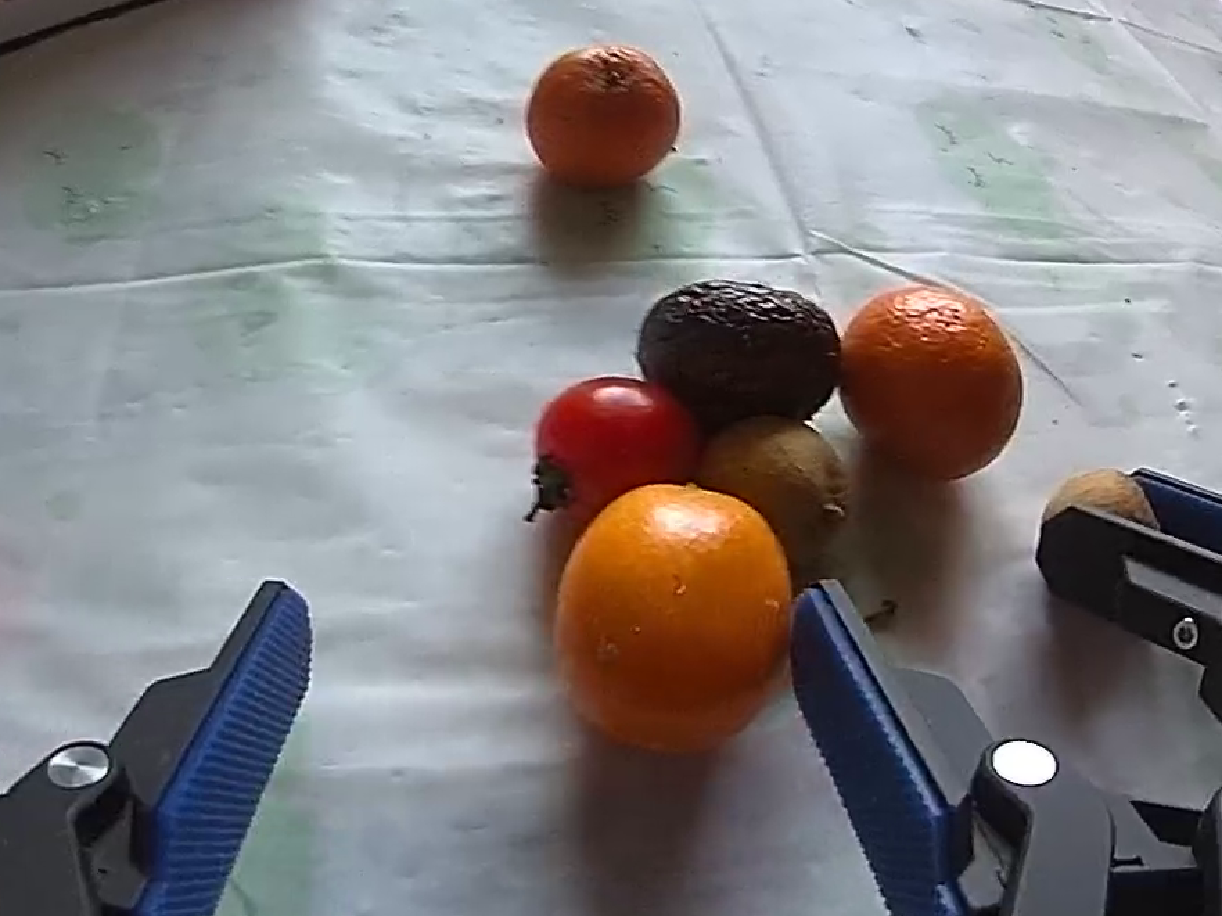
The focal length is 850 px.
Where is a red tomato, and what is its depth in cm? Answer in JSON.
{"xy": [610, 437], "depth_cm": 14.1}
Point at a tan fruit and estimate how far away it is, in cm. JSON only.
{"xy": [772, 462], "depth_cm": 13.9}
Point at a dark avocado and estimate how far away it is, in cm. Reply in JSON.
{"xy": [726, 349], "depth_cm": 14.6}
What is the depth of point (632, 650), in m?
0.111
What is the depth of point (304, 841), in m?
0.114
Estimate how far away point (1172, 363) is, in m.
0.191
